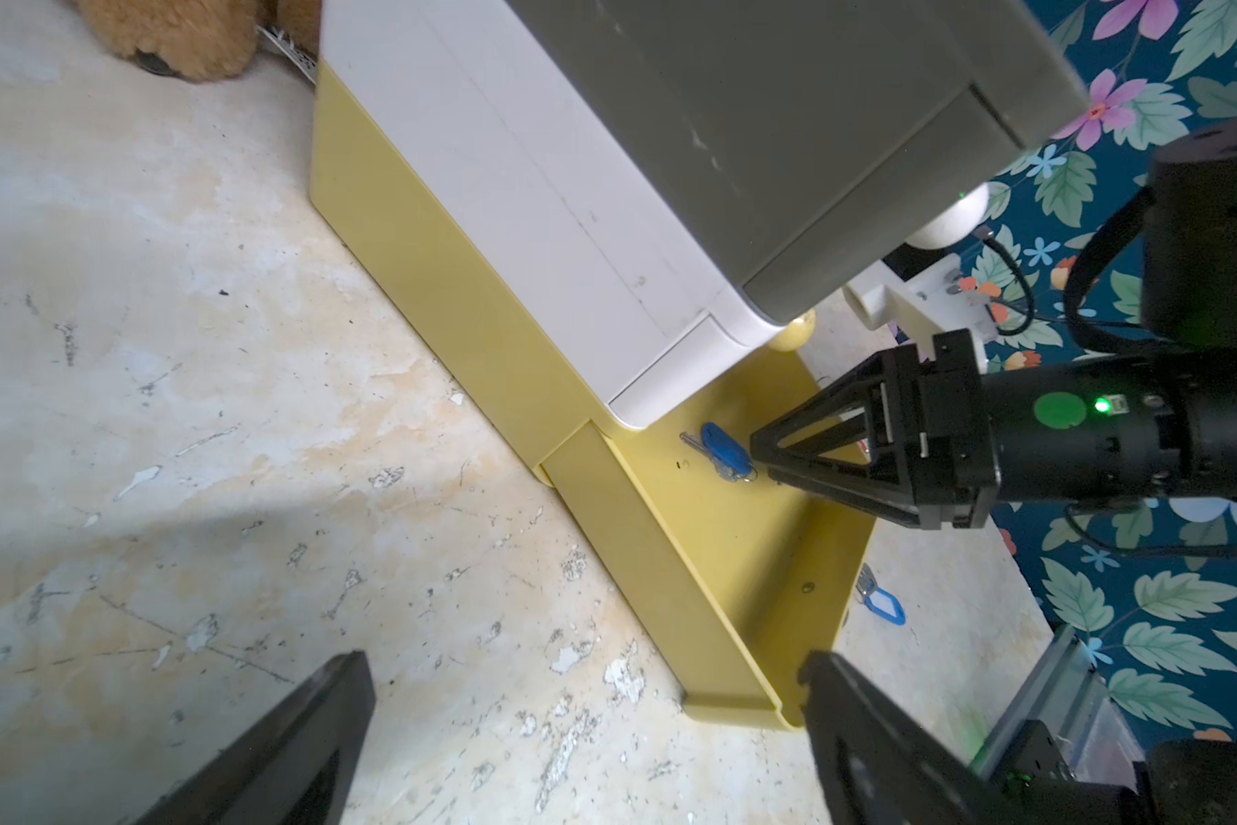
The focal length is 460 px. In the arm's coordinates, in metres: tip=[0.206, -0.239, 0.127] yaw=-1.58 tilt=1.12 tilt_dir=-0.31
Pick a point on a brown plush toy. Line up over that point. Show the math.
Brown plush toy: at (192, 38)
Where the gripper would land: (437, 698)
Gap right in the image ≈ -0.166 m
Gap up in the image ≈ 0.242 m
Image right, in the arm's axes = (cos(yaw), sin(yaw)) = (cos(-1.58), sin(-1.58)) = (-0.009, -1.000)
Image up, in the arm's axes = (-sin(yaw), cos(yaw)) = (1.000, -0.009)
Move = gap right × image right + gap up × image up = -0.166 × (-0.009, -1.000) + 0.242 × (1.000, -0.009) = (0.243, 0.164) m
New position = tip + move = (0.206, -0.239) + (0.243, 0.164) = (0.449, -0.075) m
Length of the move = √(0.243² + 0.164²) = 0.293 m
Lined up already (within 0.02 m)? 0.293 ≥ 0.02, so no
